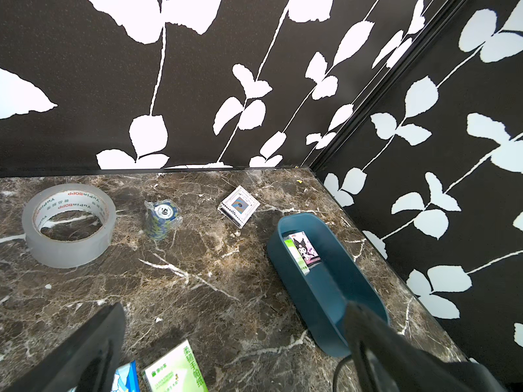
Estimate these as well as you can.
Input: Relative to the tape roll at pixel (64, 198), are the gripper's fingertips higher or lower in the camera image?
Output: lower
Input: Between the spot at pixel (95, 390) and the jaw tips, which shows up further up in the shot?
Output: the jaw tips
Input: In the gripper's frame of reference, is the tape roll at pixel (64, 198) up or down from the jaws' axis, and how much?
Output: 2.4 inches down
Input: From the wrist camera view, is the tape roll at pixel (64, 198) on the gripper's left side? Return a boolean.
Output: true
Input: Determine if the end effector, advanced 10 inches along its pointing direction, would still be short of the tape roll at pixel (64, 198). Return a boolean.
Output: false
